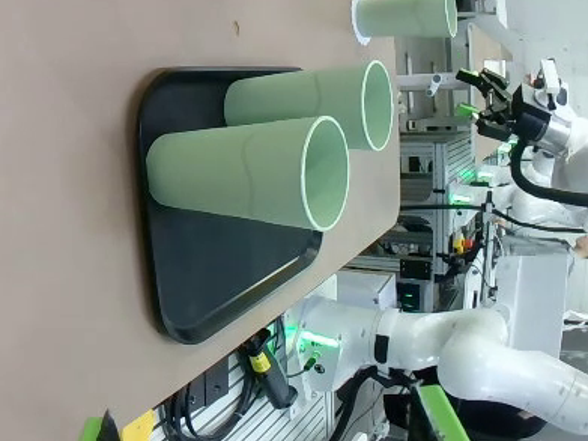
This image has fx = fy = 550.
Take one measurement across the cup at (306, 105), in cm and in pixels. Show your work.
Physical size ~ 17.1 cm
Edge pixels: (224, 105), (393, 105)
Apparent size = 393 - 224 = 169 px
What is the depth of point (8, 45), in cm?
33.0
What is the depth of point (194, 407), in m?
0.76
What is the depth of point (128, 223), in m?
0.45
